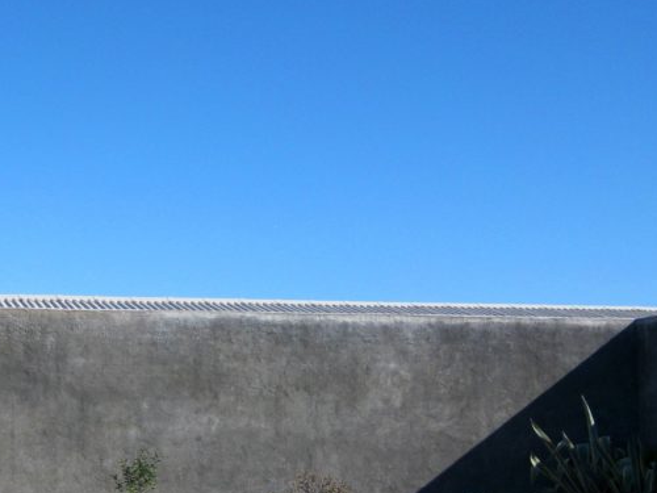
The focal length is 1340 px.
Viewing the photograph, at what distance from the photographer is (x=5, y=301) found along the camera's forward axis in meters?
19.9

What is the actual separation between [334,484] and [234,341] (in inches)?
95.7

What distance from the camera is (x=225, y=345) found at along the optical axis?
18.8 m

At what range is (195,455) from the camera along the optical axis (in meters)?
18.4

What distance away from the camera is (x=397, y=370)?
19536 millimetres

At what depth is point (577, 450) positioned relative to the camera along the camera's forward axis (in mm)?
18473

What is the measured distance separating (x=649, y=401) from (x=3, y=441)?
9.44 meters

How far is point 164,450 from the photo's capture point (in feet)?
60.0

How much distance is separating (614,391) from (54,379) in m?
8.38

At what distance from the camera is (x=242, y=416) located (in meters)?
18.7

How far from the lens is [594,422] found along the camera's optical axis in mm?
20318

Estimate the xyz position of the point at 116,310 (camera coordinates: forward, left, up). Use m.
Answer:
(18.53, 2.95, -0.90)

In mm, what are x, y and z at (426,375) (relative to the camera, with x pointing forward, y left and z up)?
(19649, -1413, -1872)

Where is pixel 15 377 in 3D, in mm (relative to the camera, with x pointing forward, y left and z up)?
(17730, 4199, -1762)

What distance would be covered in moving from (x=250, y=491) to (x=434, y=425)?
290cm

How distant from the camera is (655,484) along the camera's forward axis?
683 inches

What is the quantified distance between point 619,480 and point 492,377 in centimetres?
293

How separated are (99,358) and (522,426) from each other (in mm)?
6363
